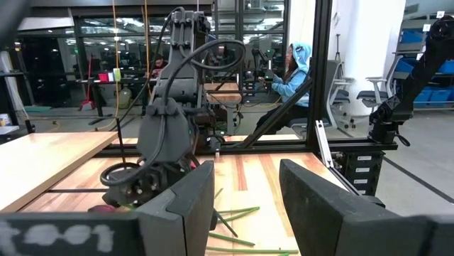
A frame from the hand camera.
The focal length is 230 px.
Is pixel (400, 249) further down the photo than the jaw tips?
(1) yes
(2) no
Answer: 1
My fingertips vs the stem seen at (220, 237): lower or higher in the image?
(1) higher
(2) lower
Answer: 1
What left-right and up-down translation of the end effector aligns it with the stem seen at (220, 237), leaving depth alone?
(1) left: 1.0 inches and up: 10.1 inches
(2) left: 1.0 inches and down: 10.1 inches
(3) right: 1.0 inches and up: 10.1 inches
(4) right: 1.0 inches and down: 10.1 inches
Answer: 2
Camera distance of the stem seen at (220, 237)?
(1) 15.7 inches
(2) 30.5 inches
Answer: 1
